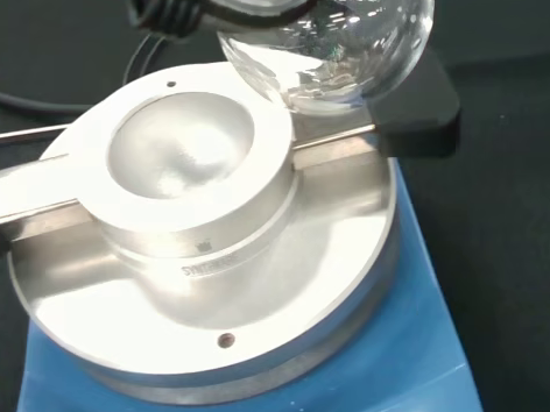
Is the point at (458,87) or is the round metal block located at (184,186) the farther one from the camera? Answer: The point at (458,87)
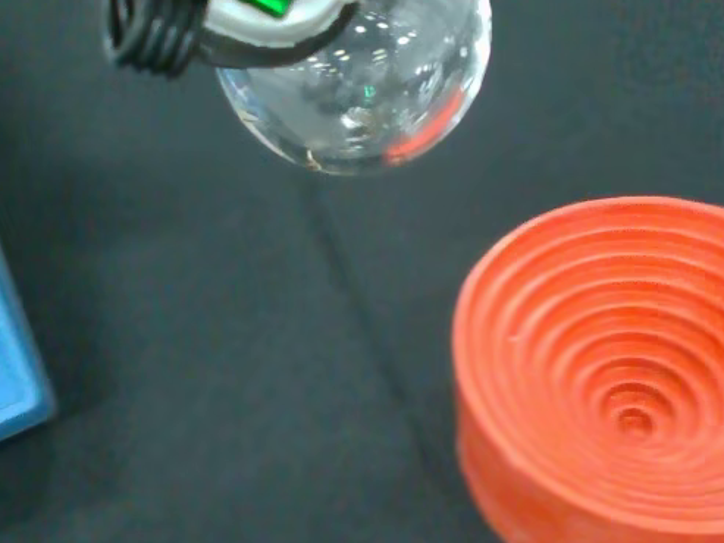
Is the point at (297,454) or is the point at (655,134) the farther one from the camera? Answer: The point at (655,134)
